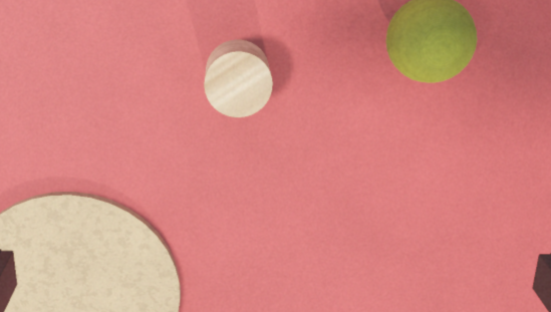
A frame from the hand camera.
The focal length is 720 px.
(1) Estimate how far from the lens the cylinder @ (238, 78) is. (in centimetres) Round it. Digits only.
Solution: 28
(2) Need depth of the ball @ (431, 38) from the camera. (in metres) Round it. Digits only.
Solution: 0.26
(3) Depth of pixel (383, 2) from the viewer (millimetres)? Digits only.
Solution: 292
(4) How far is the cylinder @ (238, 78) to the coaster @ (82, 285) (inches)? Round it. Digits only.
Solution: 5
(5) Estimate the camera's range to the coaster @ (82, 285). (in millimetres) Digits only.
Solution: 325
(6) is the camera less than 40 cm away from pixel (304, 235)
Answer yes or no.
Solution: yes
